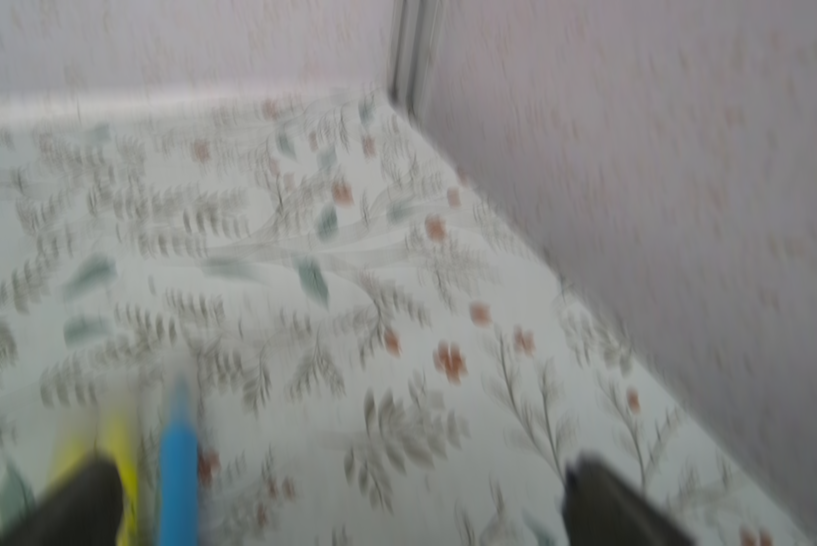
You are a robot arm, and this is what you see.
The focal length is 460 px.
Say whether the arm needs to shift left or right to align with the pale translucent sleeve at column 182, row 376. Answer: left
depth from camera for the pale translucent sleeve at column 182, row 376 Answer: 21.3 cm
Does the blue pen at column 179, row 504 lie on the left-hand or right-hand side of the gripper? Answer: left
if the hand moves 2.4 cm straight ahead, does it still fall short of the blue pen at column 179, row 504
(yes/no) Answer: yes
